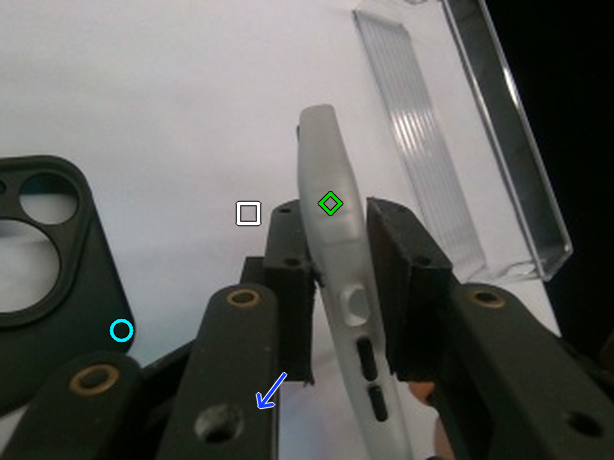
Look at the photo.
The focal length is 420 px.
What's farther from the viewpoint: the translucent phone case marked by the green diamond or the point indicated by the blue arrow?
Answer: The translucent phone case marked by the green diamond.
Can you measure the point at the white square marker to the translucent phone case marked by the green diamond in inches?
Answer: ~5.2 in.
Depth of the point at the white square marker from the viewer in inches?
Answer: ~8.4 in.
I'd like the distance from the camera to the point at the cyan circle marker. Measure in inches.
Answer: ~5.7 in.
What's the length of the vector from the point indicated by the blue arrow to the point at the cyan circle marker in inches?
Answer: ~4.4 in.
